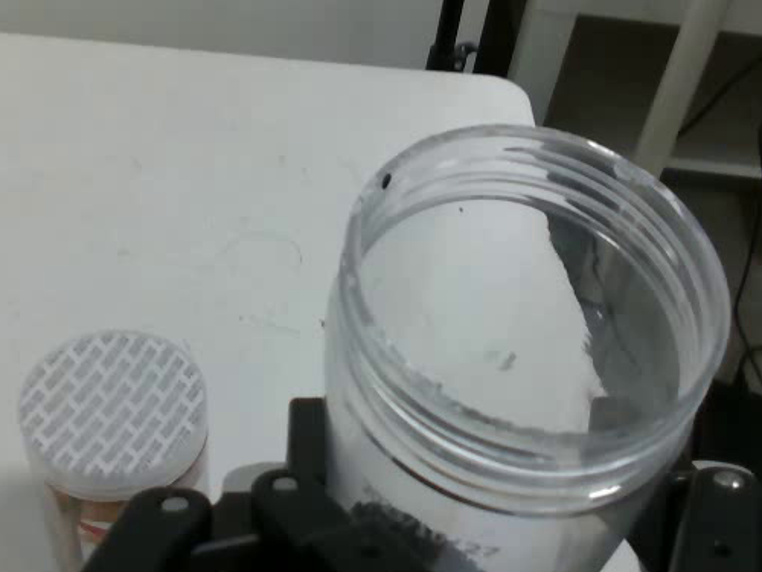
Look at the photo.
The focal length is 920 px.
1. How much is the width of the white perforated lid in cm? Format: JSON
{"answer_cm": 6}
